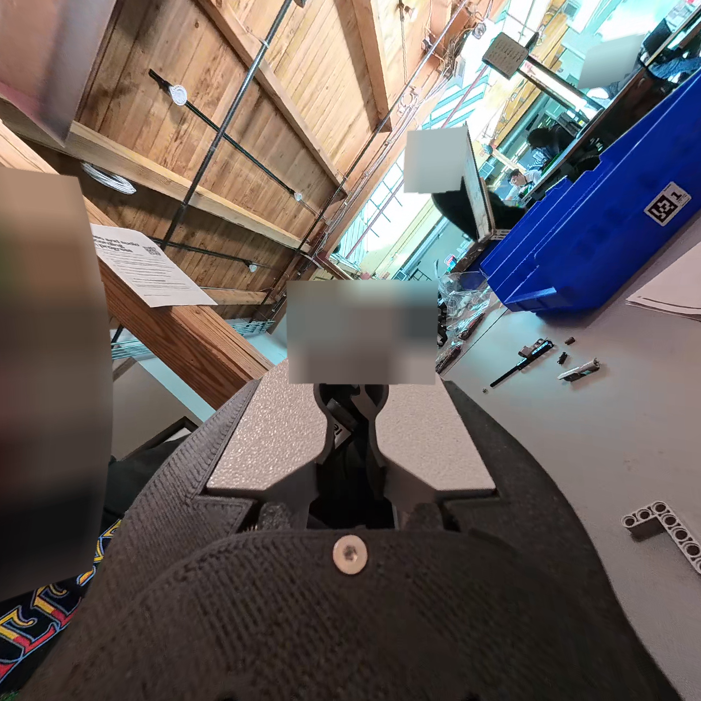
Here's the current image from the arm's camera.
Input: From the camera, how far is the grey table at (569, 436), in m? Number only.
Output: 0.252
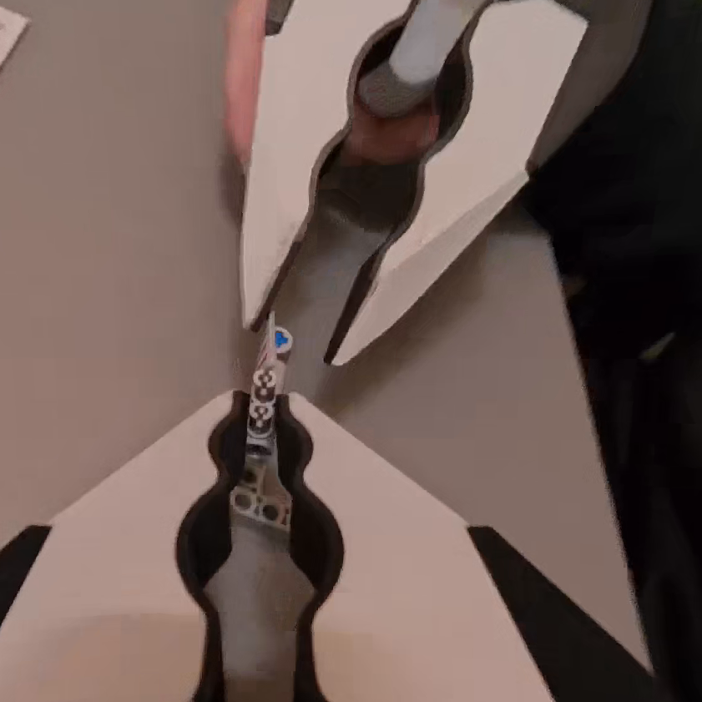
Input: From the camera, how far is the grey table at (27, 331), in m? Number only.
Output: 0.174
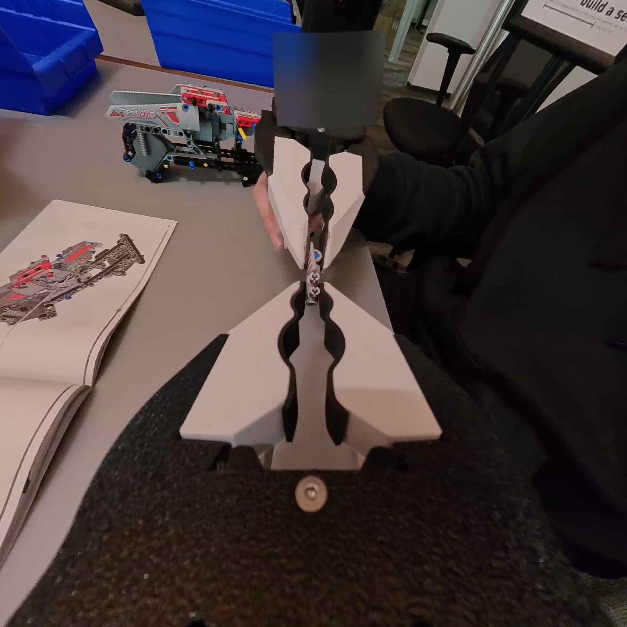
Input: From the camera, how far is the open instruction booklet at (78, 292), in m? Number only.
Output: 0.228
